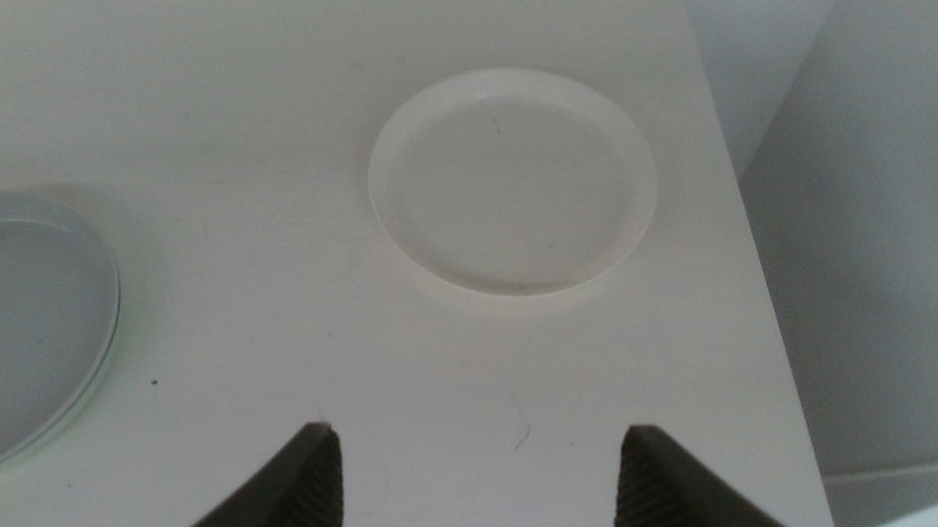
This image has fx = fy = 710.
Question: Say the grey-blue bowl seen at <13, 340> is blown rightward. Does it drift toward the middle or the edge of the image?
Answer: the middle

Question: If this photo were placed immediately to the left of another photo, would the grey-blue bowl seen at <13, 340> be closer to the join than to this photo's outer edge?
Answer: no

